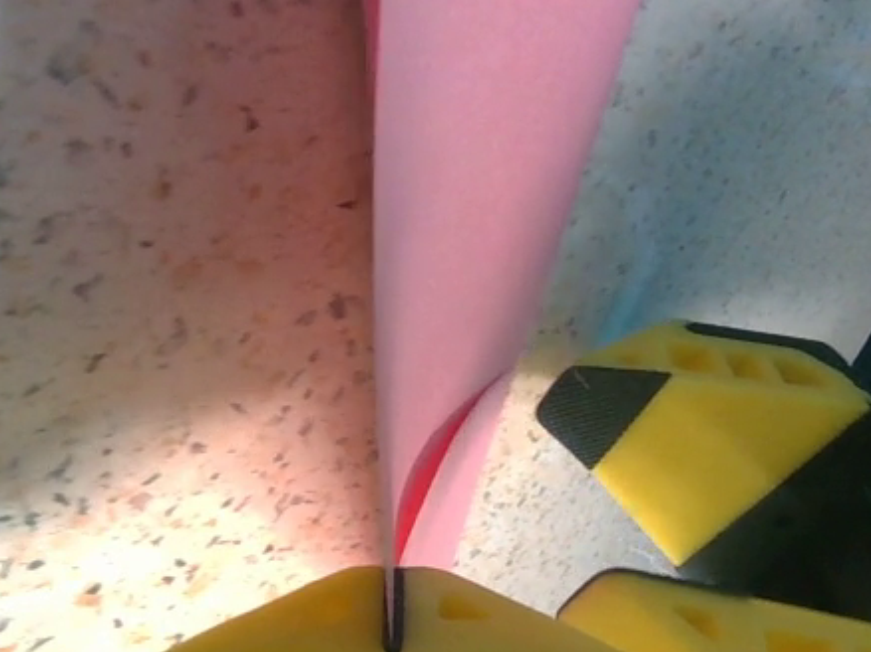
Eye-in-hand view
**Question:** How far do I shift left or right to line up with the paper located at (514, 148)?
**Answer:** 0.7 inches to the right

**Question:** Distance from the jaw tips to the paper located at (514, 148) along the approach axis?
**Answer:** 2.2 inches

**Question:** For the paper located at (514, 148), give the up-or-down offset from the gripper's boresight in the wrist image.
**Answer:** 1.6 inches up

